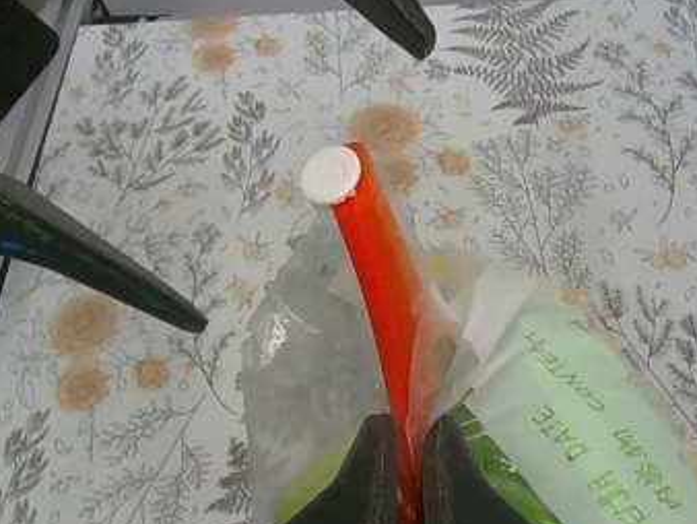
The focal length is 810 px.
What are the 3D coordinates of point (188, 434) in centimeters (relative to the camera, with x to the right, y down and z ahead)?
(-8.3, 9.1, 42.9)

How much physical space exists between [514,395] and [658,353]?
301 millimetres

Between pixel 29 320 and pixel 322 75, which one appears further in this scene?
pixel 322 75

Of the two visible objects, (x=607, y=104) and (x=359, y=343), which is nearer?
(x=359, y=343)

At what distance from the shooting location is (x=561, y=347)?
0.533 feet

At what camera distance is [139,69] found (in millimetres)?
598

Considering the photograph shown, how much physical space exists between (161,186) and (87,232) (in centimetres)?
34.7

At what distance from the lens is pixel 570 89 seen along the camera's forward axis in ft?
1.76

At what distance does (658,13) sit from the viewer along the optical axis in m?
0.57

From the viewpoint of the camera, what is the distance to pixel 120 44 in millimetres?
615

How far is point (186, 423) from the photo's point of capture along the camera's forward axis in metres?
0.43

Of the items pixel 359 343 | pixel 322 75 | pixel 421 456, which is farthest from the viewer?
pixel 322 75

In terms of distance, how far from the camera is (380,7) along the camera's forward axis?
0.20m

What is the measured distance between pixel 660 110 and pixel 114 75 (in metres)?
0.38

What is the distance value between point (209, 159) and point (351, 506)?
46.1cm

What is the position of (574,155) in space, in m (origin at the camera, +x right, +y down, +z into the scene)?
(0.142, -0.066, 0.504)

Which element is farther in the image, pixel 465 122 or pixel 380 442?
pixel 465 122

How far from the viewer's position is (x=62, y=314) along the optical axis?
48.3 cm

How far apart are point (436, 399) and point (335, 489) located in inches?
1.87

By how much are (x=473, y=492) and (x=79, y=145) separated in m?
0.51

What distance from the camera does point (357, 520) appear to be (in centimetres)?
9.2

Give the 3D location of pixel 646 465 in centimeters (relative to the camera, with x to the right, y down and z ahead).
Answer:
(5.7, 3.9, 14.8)

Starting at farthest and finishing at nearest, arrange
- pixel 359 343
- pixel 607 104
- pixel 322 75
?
pixel 322 75, pixel 607 104, pixel 359 343
